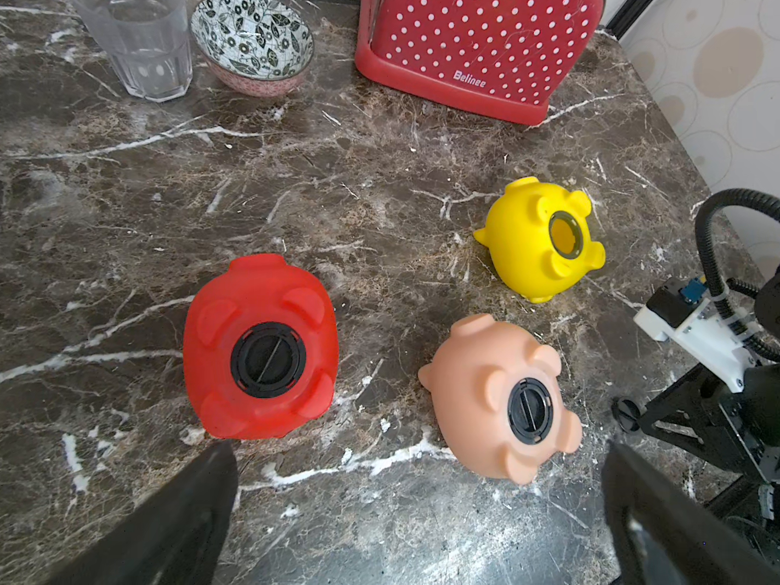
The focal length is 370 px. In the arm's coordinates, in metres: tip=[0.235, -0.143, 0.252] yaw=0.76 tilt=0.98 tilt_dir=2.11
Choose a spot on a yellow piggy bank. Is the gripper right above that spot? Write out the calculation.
Yellow piggy bank: pixel (546, 252)
Spot straight below the gripper: (326, 459)
Offset right in the picture ≈ 0.175 m
Offset up in the picture ≈ 0.161 m
Picture right, in the arm's axes = (cos(yaw), sin(yaw)) = (cos(0.76), sin(0.76)) = (0.725, 0.689)
Picture up, in the arm's axes = (-sin(yaw), cos(yaw)) = (-0.689, 0.725)
Move = offset right * picture right + offset up * picture up = 0.175 * (0.725, 0.689) + 0.161 * (-0.689, 0.725) = (0.016, 0.237) m
New position = tip + move = (0.235, -0.143) + (0.016, 0.237) = (0.251, 0.094) m
Distance to move = sqrt(0.016^2 + 0.237^2) = 0.238 m
Lined up (within 0.02 m)? 0.238 >= 0.02, so no
